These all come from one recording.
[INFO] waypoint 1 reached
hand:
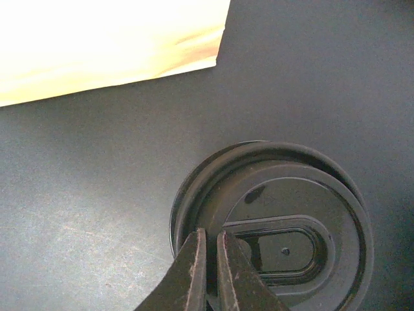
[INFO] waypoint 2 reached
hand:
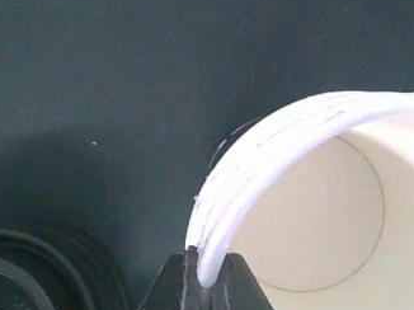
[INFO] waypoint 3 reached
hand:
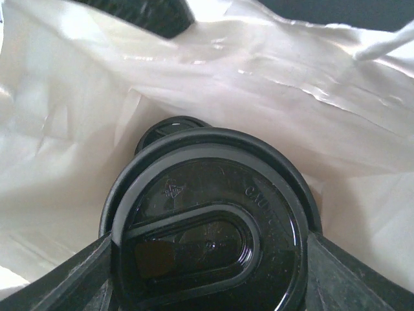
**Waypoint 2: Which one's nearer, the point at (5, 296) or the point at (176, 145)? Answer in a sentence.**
Of the point at (5, 296) and the point at (176, 145), the one in front from the camera's view is the point at (5, 296).

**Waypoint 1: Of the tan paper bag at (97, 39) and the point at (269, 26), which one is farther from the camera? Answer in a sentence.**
Of the point at (269, 26) and the tan paper bag at (97, 39), the more distant from the viewpoint is the point at (269, 26).

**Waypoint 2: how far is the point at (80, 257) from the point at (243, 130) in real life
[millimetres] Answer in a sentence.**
A straight line from the point at (243, 130) to the point at (80, 257) would be 95 mm long.

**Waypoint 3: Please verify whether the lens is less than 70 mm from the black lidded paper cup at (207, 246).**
no

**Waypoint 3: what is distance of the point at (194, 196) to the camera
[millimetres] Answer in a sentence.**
The point at (194, 196) lies at roughly 90 mm from the camera.

